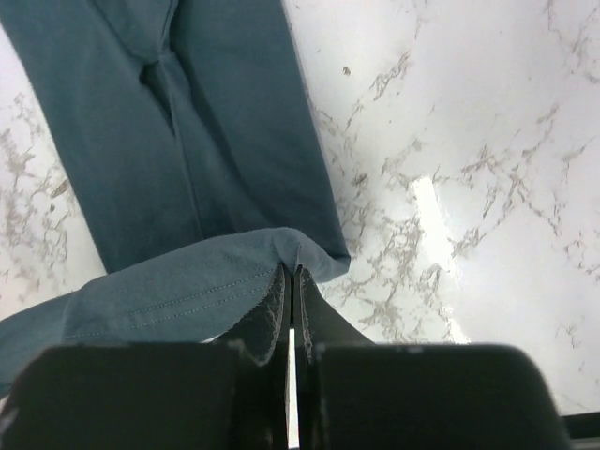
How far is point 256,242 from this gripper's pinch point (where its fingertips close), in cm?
2.4

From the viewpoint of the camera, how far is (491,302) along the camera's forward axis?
0.943 ft

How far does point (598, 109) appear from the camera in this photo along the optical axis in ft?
0.824

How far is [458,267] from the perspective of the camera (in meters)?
0.288

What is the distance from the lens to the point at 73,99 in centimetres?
32.0

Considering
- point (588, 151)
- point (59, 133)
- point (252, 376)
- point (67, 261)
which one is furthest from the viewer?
point (67, 261)

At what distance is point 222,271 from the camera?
0.569 feet

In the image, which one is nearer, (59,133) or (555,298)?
(555,298)

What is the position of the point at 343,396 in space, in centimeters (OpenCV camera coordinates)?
(0.4, 1.5, 3.2)

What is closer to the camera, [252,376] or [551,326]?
[252,376]

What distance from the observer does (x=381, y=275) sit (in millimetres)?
301

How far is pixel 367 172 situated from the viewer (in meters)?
0.288

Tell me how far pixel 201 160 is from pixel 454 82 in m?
0.203

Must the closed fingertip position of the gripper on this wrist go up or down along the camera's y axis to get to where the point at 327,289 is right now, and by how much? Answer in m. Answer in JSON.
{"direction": "down", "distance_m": 0.033}

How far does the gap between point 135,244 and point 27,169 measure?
0.134m

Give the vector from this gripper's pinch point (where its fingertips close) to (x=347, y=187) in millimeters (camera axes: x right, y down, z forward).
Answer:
(41, -52, 144)

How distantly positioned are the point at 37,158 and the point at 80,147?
59 mm

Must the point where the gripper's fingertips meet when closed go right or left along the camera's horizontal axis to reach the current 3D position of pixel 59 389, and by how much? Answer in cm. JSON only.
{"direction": "left", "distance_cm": 1.9}

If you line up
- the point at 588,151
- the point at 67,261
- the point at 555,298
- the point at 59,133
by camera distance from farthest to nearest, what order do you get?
the point at 67,261 > the point at 59,133 > the point at 555,298 > the point at 588,151

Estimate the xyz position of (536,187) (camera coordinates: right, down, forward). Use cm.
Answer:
(17.5, -2.8, 26.7)

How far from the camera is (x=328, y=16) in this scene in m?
0.274

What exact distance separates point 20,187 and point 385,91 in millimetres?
354

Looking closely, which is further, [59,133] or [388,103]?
[59,133]

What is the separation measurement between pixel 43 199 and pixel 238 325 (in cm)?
35.5

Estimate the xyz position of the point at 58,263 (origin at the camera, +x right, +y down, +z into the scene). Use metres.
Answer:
(-0.239, 0.038, 0.362)

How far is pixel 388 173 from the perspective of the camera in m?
0.285

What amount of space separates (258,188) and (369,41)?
0.461 ft
